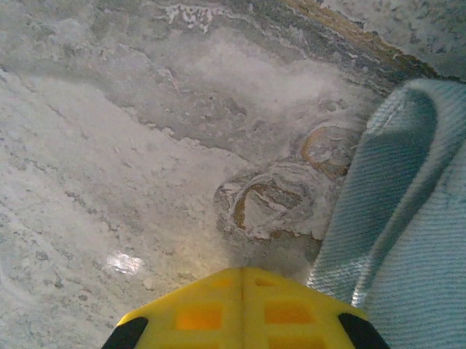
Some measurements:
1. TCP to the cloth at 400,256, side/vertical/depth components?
right by 1.6 inches, up by 0.7 inches, back by 0.3 inches
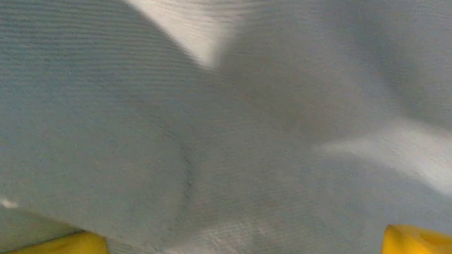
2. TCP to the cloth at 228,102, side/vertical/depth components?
left by 0.2 inches, up by 1.5 inches, forward by 0.8 inches
